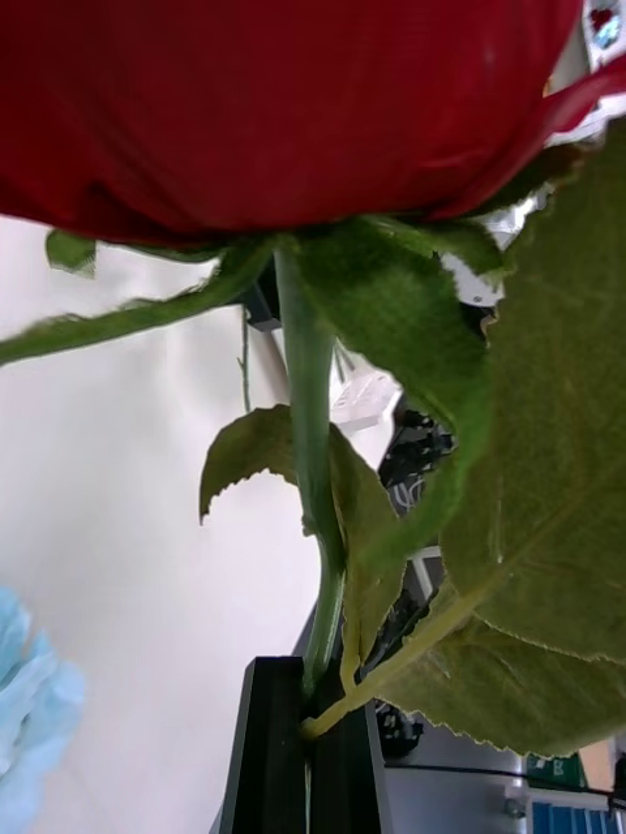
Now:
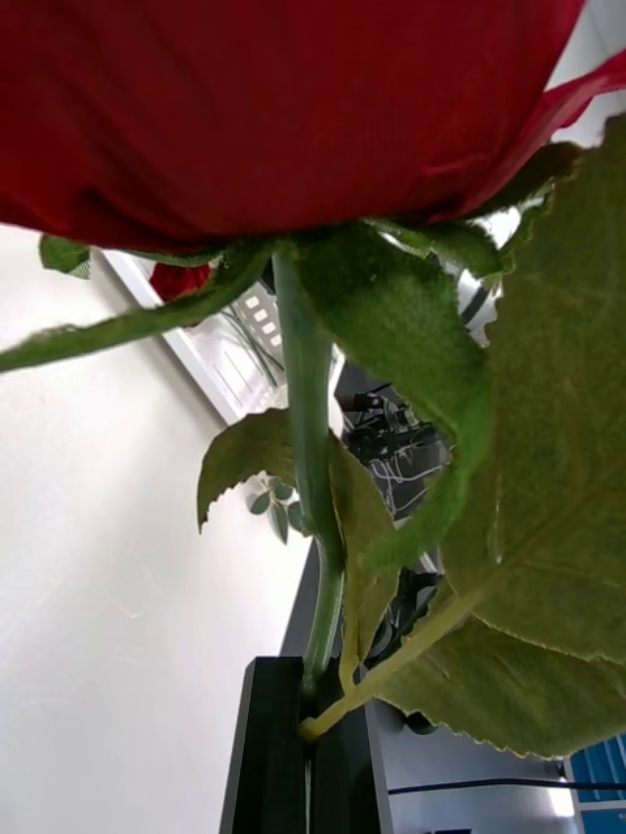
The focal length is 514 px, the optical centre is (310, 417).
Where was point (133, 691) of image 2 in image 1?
[189, 609]
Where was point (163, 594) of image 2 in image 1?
[225, 535]
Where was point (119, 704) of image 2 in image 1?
[177, 616]
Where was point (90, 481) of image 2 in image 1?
[185, 418]
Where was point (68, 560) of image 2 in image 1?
[158, 480]
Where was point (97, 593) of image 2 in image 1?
[175, 515]
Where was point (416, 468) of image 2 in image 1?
hidden
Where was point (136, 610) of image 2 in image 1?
[202, 540]
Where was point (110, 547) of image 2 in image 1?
[191, 480]
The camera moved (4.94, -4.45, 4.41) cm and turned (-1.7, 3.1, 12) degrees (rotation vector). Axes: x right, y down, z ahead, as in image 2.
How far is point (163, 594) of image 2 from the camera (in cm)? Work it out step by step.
Match in image 1: (225, 535)
Lens distortion: small
Corrected for the turn = (225, 535) rotated by (1.7, -3.1, -12) degrees = (222, 538)
Parallax in x = 222 − 163 = 59 px
Pixels from centre = 222 − 310 = -88 px
Depth = (focal length × move right − pixels from centre × move ahead) / parallax = (514 × 4.94 − (-88) × 4.41) / 59 = (2539.16 − (-388.08)) / 59 = 2927.24 / 59 = 49.6 cm
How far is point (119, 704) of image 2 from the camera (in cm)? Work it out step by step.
Match in image 1: (177, 616)
Lens distortion: small
Corrected for the turn = (177, 616) rotated by (1.7, -3.1, -12) degrees = (192, 627)
Parallax in y = 627 − 704 = -77 px
Pixels from centre = 627 − 417 = 210 px
Depth = (focal length × move down − pixels from centre × move ahead) / parallax = (514 × (-4.45) − 210 × 4.41) / (-77) = (-2287.3 − 926.1) / (-77) = -3213.4 / (-77) = 41.7 cm
